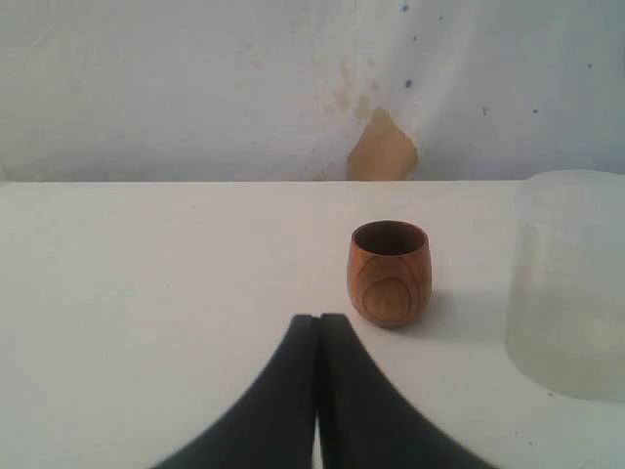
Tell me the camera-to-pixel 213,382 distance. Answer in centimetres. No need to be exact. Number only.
37
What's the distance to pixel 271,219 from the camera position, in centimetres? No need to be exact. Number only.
65
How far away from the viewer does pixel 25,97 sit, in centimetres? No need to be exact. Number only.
78
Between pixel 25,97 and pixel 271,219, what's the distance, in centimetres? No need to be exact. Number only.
47
